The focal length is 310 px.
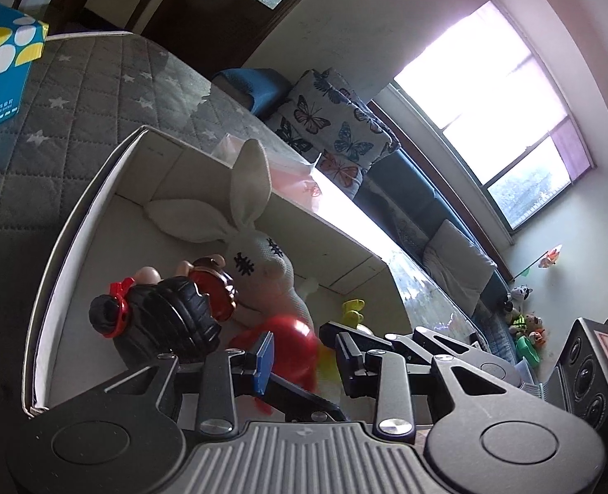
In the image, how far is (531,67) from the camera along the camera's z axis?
176.5cm

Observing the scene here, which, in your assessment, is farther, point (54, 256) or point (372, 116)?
point (372, 116)

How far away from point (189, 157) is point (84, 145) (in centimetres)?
12.2

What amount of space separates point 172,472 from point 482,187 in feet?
9.86

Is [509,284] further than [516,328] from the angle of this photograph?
Yes

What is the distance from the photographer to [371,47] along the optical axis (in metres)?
1.54

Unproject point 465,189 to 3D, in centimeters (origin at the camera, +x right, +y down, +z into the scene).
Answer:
(142.7, -52.4, 241.1)

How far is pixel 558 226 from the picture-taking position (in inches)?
83.72

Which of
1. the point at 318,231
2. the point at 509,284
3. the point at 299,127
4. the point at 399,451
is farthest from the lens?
the point at 509,284

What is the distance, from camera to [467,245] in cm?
181.5

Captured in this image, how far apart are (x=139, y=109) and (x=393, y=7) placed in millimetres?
1827

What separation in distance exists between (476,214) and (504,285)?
2.426 ft

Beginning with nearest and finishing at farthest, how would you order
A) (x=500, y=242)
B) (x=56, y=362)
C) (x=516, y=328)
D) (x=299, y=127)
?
(x=56, y=362) → (x=299, y=127) → (x=516, y=328) → (x=500, y=242)

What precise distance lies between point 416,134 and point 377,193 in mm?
886

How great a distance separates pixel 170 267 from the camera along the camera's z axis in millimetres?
203

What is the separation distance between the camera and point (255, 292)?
0.21 meters

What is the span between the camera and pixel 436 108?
226.0 centimetres

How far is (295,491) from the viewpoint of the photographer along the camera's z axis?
0.04m

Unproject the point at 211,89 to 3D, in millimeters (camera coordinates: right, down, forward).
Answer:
(-164, -282, 476)

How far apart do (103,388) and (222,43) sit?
2.28 m

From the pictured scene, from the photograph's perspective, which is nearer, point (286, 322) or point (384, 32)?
point (286, 322)

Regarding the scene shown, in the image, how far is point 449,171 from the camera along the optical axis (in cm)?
236.6

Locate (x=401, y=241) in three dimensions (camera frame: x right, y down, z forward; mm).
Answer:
(606, -39, 1829)
